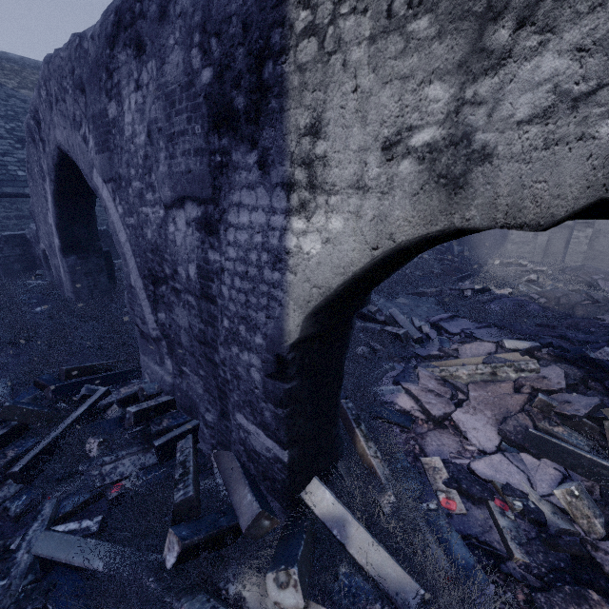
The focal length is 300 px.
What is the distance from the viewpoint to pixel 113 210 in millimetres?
3863

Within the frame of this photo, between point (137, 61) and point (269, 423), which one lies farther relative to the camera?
point (137, 61)

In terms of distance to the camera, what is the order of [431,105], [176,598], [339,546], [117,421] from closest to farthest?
1. [431,105]
2. [176,598]
3. [339,546]
4. [117,421]

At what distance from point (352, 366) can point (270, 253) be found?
10.8 ft

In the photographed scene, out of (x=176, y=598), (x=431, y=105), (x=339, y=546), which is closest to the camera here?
(x=431, y=105)

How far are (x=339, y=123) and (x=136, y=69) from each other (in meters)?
2.47

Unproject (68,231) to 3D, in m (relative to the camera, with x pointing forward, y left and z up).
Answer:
(7.13, 5.54, 1.70)

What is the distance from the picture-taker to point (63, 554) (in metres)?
2.53

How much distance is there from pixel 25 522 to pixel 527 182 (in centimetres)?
459

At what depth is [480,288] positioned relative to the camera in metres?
9.09

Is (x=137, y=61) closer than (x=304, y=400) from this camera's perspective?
No

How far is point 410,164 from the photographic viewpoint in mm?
1279

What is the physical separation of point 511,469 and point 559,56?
3969mm

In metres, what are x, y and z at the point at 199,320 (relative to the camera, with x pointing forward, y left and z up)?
(3.05, 1.05, -0.16)

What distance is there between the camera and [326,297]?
71.3 inches

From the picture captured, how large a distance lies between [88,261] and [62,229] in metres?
0.87

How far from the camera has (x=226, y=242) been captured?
7.70ft

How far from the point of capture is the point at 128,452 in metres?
3.54

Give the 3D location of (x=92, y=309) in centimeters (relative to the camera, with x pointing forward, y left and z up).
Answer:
(720, 501, -12)

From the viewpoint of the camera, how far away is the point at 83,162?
4219 millimetres

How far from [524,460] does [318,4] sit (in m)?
4.66

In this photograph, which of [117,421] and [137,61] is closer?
[137,61]

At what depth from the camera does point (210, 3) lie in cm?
187
